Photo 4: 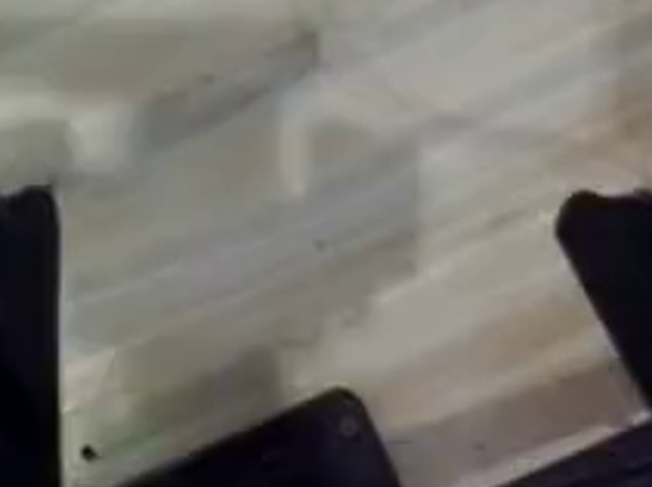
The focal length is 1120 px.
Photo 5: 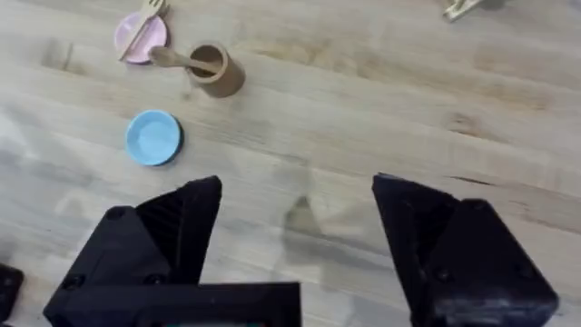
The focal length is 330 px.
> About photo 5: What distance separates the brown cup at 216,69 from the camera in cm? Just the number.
45.5
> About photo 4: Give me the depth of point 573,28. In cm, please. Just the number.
52.9
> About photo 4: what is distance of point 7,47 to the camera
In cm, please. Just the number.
47.1
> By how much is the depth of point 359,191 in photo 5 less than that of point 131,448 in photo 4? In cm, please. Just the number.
6.9
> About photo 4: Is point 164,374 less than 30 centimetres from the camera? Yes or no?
no
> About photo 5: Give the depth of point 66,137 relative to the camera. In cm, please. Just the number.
48.4
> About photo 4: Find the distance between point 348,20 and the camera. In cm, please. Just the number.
50.5
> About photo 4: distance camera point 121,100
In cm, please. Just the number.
48.6
